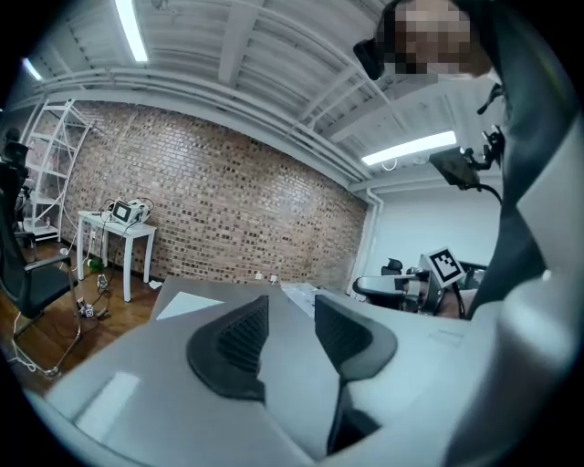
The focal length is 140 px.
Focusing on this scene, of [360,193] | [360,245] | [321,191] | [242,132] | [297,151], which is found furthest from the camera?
[360,245]

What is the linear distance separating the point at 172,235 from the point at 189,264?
0.451 metres

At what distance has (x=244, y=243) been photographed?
1911 mm

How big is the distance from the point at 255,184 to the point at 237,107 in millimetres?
1102

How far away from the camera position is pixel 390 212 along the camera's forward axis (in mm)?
2626

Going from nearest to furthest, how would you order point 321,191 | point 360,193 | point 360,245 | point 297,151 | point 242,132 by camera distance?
point 242,132
point 297,151
point 321,191
point 360,193
point 360,245

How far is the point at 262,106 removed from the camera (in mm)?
1364

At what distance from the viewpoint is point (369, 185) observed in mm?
2396

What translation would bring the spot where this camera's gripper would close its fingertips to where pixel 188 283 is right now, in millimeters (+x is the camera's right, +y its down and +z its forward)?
(-515, 205, 449)

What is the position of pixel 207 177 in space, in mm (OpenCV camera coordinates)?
(-1123, -714, 1604)

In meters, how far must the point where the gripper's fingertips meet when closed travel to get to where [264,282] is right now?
2.180

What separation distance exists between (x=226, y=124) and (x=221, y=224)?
1.480m

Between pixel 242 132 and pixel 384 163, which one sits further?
pixel 384 163

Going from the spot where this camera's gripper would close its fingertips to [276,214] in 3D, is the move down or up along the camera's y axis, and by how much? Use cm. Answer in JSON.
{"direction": "up", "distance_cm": 30.1}

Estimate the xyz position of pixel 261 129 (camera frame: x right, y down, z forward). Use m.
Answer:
(-0.473, -1.579, 1.842)

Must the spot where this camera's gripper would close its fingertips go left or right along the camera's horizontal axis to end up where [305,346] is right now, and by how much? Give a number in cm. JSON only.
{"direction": "right", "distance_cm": 3.9}

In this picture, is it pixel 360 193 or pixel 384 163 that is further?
pixel 360 193

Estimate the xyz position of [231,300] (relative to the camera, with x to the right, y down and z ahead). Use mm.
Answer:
(-277, 321, 562)

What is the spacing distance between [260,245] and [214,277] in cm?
81.1

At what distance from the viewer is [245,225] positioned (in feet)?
6.232

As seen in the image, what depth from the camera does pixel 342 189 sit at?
2.753 m

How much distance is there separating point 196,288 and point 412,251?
3.162 m

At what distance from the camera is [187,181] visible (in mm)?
1488

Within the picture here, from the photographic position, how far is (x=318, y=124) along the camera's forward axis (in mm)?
1933

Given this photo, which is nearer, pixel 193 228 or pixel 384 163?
pixel 193 228

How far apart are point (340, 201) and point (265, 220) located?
64.58 inches

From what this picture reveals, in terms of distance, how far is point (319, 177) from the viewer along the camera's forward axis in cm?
244.5
